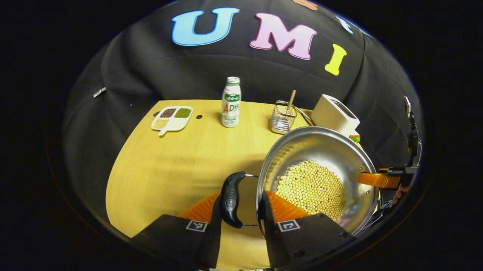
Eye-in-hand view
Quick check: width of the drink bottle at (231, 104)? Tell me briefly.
Approximately 0.060 metres.
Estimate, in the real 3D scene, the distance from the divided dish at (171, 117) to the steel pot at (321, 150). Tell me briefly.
Approximately 0.525 metres.
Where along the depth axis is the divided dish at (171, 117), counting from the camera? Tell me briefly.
It's 0.434 metres away.
